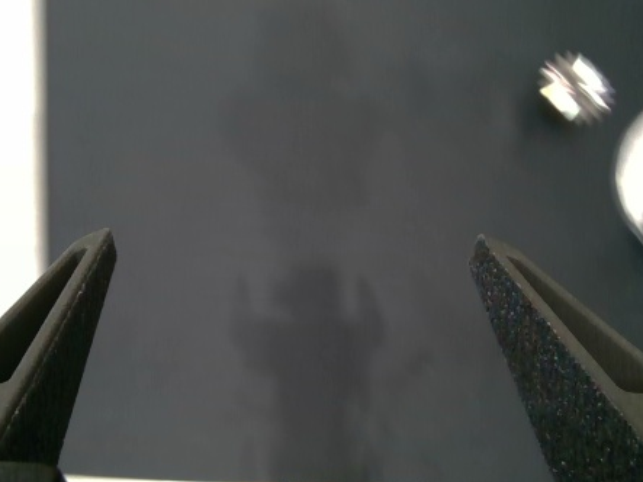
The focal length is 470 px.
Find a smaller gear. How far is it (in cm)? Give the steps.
Position in the image: (575, 87)
Opposite edges: (548, 61), (601, 115)
Span in pixels = √((601 − 548)² + (115 − 61)²) = 76 px
Actual span ≈ 6.1 cm
Distance from the camera = focal length × actual span ÷ span in pixels = 470 × 6.1 ÷ 76 = 37.7 cm
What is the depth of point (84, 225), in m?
0.443
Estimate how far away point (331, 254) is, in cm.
41.5
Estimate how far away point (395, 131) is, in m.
0.406
